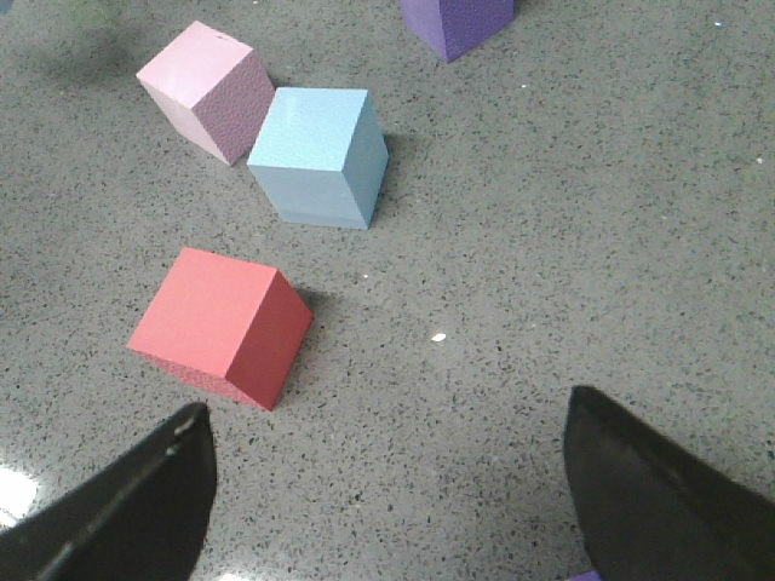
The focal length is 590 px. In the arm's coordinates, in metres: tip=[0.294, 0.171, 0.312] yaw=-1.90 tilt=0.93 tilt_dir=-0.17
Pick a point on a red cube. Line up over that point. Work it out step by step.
Red cube: pixel (224, 323)
Going straight down, the gripper lands at: (493, 560)
Gap right in the image ~ -0.116 m
Gap up in the image ~ 0.104 m
Image right, in the arm's axes = (cos(yaw), sin(yaw)) = (cos(-1.90), sin(-1.90)) = (-0.323, -0.946)
Image up, in the arm's axes = (-sin(yaw), cos(yaw)) = (0.946, -0.323)
Move = gap right * image right + gap up * image up = -0.116 * (-0.323, -0.946) + 0.104 * (0.946, -0.323) = (0.136, 0.076) m
New position = tip + move = (0.294, 0.171) + (0.136, 0.076) = (0.430, 0.247) m
Distance to move = sqrt(0.136**2 + 0.076**2) = 0.156 m
Lined up before the move (within 0.02 m)? 0.156 >= 0.02, so no
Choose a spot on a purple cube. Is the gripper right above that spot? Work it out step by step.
Purple cube: pixel (453, 24)
Going straight down, the gripper lands at: (493, 560)
Gap right in the image ~ 0.013 m, ignoring height (the point only appears left of the landing spot because of the viewpoint)
Gap up in the image ~ 0.329 m
Image right, in the arm's axes = (cos(yaw), sin(yaw)) = (cos(-1.90), sin(-1.90)) = (-0.323, -0.946)
Image up, in the arm's axes = (-sin(yaw), cos(yaw)) = (0.946, -0.323)
Move = gap right * image right + gap up * image up = 0.013 * (-0.323, -0.946) + 0.329 * (0.946, -0.323) = (0.307, -0.119) m
New position = tip + move = (0.294, 0.171) + (0.307, -0.119) = (0.601, 0.052) m
Distance to move = sqrt(0.307**2 + (-0.119)**2) = 0.329 m
Lined up (within 0.02 m)? 0.329 >= 0.02, so no
